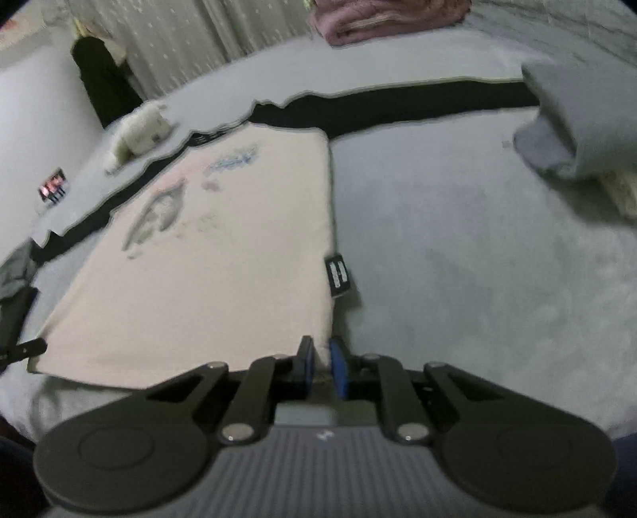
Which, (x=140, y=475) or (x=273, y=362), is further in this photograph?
(x=273, y=362)

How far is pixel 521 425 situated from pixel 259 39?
267.4 centimetres

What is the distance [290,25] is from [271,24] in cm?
15.6

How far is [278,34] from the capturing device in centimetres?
179.6

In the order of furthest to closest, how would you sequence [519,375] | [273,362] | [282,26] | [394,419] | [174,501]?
[282,26], [519,375], [273,362], [394,419], [174,501]

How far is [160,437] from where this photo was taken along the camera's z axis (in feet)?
0.157

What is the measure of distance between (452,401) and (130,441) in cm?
7.5

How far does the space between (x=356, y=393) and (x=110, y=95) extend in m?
2.947

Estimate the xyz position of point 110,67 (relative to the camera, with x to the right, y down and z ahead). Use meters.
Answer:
(-1.847, -1.779, 1.550)

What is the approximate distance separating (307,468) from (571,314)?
8.46 inches

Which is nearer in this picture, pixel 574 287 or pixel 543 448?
pixel 543 448

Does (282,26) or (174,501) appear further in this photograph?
(282,26)

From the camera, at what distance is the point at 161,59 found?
1.770 meters

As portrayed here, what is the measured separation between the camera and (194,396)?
67mm

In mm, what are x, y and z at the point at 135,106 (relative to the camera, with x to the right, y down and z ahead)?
(-1722, -1528, 1957)

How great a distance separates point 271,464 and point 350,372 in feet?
0.165

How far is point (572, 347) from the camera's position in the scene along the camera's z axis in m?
0.146

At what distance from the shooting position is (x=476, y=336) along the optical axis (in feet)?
0.587

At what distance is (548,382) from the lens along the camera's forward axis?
141 millimetres

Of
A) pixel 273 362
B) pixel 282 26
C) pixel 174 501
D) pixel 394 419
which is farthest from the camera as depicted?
pixel 282 26

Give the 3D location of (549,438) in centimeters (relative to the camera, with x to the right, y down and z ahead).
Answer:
(4.8, 3.5, 4.2)

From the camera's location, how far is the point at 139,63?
1.743 meters

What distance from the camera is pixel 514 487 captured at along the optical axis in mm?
33
